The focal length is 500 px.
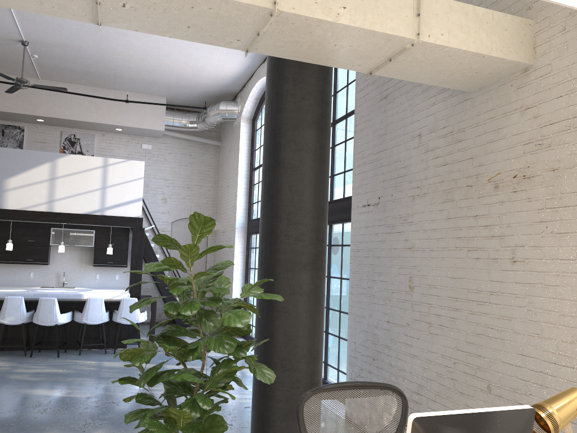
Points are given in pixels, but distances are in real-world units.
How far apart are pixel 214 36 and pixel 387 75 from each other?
125 cm

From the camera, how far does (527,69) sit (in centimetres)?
326

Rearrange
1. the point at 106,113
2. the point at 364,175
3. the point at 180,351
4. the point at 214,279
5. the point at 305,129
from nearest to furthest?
the point at 180,351 → the point at 214,279 → the point at 305,129 → the point at 364,175 → the point at 106,113

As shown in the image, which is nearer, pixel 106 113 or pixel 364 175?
pixel 364 175

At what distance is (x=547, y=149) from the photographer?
307 centimetres

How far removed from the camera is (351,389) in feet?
8.04

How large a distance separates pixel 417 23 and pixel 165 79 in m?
8.66

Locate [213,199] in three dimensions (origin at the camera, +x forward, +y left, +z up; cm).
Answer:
(1294, 193, 63)

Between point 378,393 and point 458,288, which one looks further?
point 458,288

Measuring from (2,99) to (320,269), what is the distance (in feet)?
32.5

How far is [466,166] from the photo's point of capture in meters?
3.77

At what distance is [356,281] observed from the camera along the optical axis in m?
5.33

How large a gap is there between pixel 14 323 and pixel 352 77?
20.9 feet

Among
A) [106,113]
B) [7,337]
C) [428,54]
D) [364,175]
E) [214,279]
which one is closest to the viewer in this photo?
[214,279]

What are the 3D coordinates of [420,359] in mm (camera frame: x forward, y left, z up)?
(4171, -1103, -1133)

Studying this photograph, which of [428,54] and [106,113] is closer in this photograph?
[428,54]

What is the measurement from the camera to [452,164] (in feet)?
12.9

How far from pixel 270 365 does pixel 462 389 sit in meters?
1.42

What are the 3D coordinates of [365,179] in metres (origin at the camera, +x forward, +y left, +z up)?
(5.29, -0.81, 0.48)

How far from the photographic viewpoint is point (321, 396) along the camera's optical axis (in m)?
2.38

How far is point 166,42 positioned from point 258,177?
125 inches

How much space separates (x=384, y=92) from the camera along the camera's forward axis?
16.5ft

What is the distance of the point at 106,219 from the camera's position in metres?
9.46
